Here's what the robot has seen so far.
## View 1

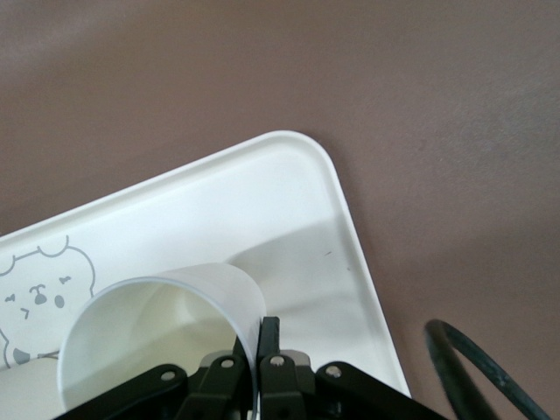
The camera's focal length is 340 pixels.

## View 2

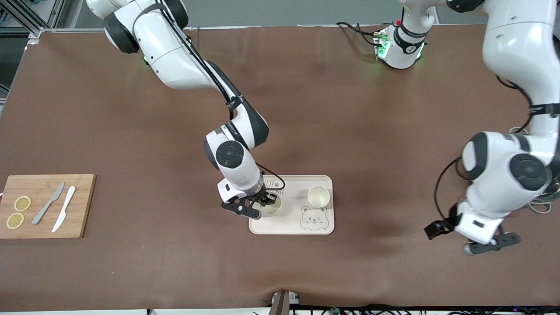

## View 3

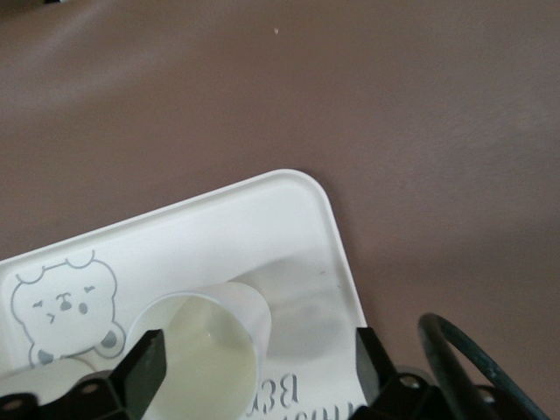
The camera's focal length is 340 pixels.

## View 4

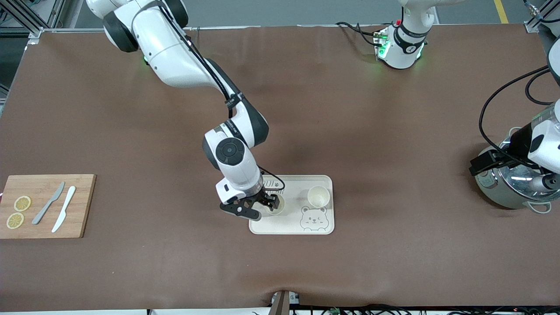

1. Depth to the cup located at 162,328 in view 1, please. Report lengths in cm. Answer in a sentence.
The depth is 18.2 centimetres.
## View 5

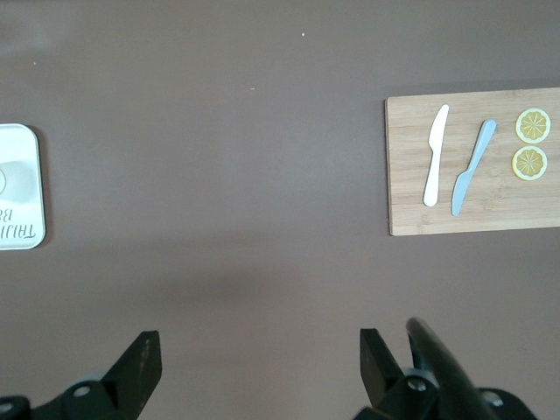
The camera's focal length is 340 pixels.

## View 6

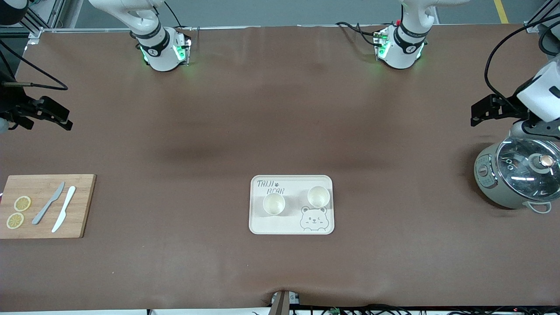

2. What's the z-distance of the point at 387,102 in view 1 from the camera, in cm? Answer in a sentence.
I'd say 20.4 centimetres.
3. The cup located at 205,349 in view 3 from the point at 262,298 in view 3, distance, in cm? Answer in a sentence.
It comes to 5.3 centimetres.
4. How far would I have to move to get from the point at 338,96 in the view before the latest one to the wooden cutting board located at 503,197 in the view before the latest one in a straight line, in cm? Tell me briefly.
Close to 33.4 centimetres.
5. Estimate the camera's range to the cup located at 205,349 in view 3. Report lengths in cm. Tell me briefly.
About 23.6 centimetres from the camera.
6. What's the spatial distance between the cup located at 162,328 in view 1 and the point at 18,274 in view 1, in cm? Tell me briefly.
About 16.2 centimetres apart.
